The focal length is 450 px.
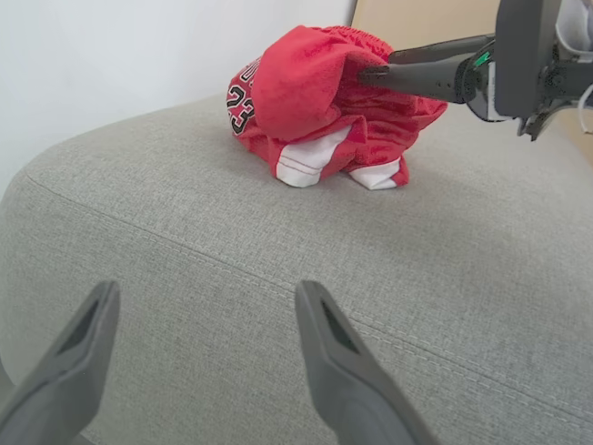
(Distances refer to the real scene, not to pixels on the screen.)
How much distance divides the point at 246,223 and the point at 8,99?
1.106 feet

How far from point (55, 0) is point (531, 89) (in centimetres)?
45.9

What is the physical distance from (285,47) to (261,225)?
0.438 ft

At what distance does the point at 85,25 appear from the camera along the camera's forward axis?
1.703 ft

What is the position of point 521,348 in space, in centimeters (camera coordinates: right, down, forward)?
(12.9, 7.4, 27.7)

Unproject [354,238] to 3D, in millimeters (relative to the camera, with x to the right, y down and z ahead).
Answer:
(37, 12, 315)

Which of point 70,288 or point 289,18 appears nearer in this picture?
point 70,288

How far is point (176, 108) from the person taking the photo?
1.525ft

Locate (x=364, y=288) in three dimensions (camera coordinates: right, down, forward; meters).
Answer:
(0.041, 0.042, 0.286)

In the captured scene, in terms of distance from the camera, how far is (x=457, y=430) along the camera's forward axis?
0.252 m

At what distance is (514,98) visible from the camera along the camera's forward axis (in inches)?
11.81

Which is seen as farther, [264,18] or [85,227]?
[264,18]

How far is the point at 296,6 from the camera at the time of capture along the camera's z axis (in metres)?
1.064

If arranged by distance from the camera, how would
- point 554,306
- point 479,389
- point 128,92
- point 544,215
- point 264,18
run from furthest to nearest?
point 264,18 > point 128,92 > point 544,215 > point 554,306 > point 479,389

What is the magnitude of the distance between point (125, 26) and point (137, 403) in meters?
0.500

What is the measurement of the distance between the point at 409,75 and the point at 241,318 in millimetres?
193

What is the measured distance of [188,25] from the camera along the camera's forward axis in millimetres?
719

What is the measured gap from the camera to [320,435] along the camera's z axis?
263 millimetres

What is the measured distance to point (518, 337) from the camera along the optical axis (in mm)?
282

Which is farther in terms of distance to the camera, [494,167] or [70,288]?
[494,167]

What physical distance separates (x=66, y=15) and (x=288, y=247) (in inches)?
15.94

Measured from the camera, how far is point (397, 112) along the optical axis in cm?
35.8

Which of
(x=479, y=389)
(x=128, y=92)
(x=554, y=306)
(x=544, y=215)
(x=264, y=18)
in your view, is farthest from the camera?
(x=264, y=18)
